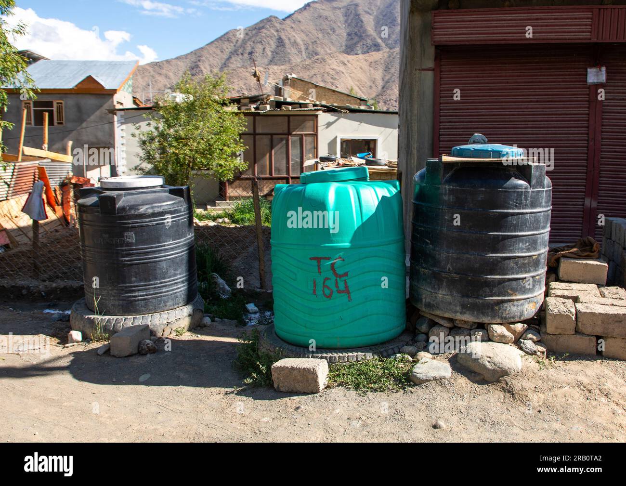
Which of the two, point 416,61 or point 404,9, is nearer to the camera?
point 416,61

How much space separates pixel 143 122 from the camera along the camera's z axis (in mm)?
18812

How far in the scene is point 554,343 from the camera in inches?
189

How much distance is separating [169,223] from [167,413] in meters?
2.34

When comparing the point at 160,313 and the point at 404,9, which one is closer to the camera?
the point at 160,313

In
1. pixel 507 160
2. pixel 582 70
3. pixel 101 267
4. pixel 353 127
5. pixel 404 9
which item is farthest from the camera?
pixel 353 127

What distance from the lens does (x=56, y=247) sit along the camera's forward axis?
33.0 ft

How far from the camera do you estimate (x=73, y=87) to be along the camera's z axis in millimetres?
22094

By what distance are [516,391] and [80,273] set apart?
6784mm

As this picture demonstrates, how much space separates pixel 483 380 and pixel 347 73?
60.2 m

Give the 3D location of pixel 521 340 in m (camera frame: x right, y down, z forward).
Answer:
(1.88, 0.88, 4.81)

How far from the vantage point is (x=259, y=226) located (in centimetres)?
794

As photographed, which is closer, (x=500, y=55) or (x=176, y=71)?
(x=500, y=55)

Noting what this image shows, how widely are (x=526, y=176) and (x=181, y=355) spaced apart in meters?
3.77

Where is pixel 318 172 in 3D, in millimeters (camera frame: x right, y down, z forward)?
(49, -631, 4762)

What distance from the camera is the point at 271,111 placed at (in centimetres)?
1792

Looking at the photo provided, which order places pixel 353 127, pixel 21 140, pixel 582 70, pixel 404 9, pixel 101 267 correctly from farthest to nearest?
1. pixel 353 127
2. pixel 21 140
3. pixel 404 9
4. pixel 582 70
5. pixel 101 267

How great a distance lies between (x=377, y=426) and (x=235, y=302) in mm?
3727

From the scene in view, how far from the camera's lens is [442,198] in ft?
15.5

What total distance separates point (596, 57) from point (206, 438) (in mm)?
6673

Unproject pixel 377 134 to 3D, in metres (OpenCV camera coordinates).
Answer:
(2.52, -4.25, 20.94)

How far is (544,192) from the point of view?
185 inches

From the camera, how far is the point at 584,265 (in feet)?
17.3
